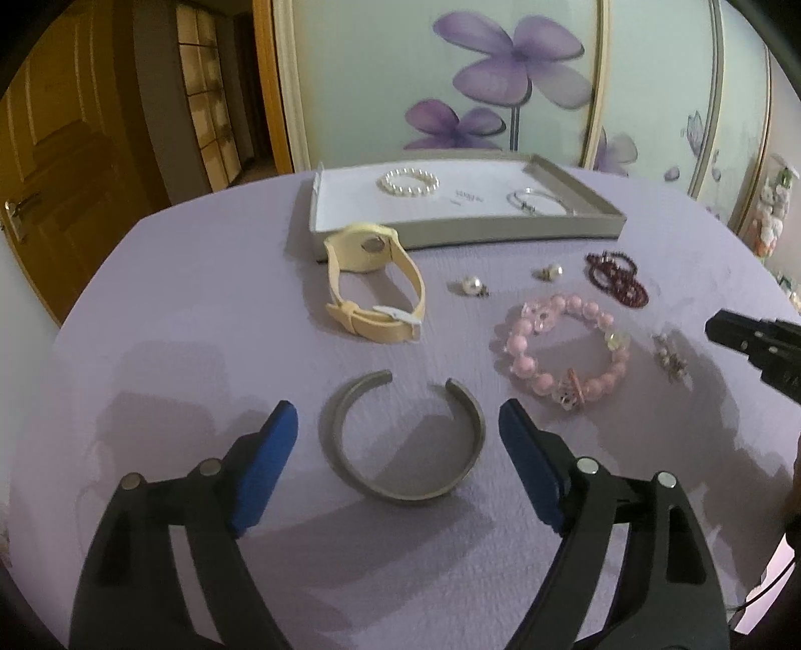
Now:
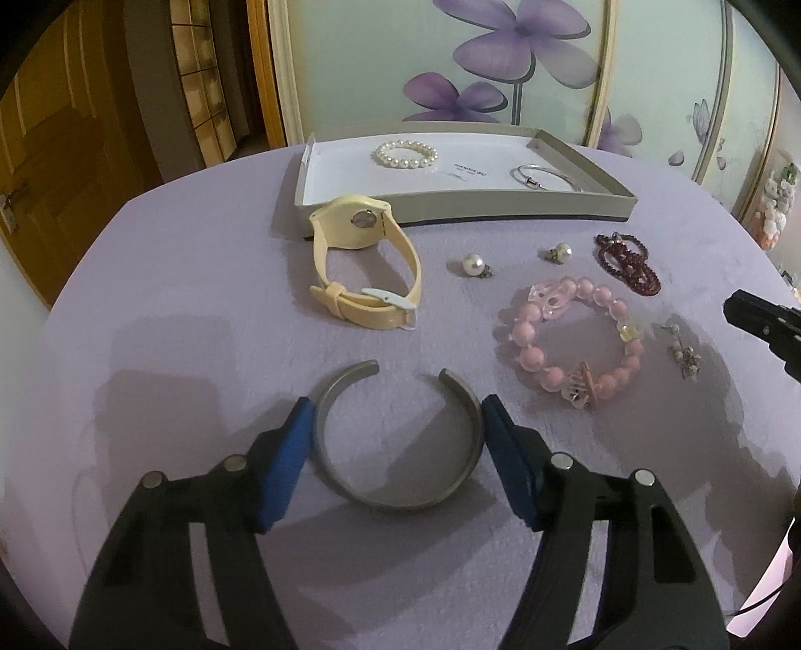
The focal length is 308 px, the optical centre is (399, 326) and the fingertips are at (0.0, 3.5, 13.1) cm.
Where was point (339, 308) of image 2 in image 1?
[352, 324]
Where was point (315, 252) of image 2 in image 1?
[329, 274]
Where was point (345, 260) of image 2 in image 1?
[355, 281]
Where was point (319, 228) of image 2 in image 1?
[332, 253]
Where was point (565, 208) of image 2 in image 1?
[558, 230]
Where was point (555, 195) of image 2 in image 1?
[548, 218]
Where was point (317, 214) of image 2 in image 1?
[330, 240]
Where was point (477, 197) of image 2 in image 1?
[475, 223]
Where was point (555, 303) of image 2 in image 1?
[546, 318]
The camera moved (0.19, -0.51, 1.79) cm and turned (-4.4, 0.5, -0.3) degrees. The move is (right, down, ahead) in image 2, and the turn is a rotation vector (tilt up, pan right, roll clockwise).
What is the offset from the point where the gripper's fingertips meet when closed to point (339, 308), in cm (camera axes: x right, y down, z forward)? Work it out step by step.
In image 1: (352, 324)
Lens distortion: small
Without the rotation = (352, 324) rotated by (4.4, -0.5, 0.3) degrees = (349, 300)
Parallax in x = 349 - 339 = 10 px
Pixels from centre = 349 - 399 = -50 px
Depth = (focal length * move right - pixels from centre * move ahead) / parallax = (308 * 0.19 - (-50) * 1.79) / 10 = (58.52 - (-89.5)) / 10 = 148.02 / 10 = 14.8 cm
Right of the camera = (x - centre x) * depth / focal length = (339 - 399) * 14.8 / 308 = -2.9 cm
Down from the camera = (y - centre y) * depth / focal length = (308 - 326) * 14.8 / 308 = -0.9 cm
From the fingertips = (right, down, depth) - fingertips = (-2.9, -0.9, 14.8) - (0.0, 3.5, 13.1) = (-2.9, -4.4, 1.7) cm
Between the fingers? no
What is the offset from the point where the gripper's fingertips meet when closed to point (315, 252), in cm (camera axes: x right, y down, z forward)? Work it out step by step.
In image 1: (329, 274)
Lens distortion: too large to triangulate
Estimated depth ~ 15.3 cm
Right of the camera ~ -4.4 cm
Down from the camera ~ -3.8 cm
From the fingertips = (right, down, depth) - fingertips = (-4.4, -3.8, 15.3) - (0.0, 3.5, 13.1) = (-4.4, -7.3, 2.2) cm
Between the fingers? no
